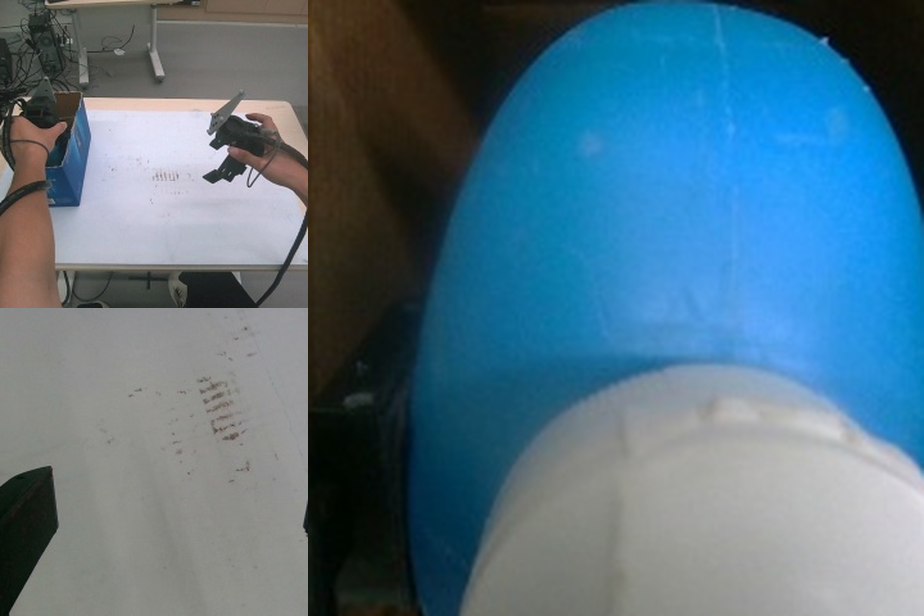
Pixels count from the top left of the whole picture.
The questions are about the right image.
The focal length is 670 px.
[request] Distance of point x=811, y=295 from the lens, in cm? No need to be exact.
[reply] 7 cm.
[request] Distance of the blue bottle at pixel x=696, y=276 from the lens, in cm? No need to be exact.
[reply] 6 cm.
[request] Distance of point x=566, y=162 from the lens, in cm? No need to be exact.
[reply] 7 cm.
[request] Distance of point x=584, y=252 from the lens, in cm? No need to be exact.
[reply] 6 cm.
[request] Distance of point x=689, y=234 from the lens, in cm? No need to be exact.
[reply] 6 cm.
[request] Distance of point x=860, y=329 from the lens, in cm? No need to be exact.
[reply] 7 cm.
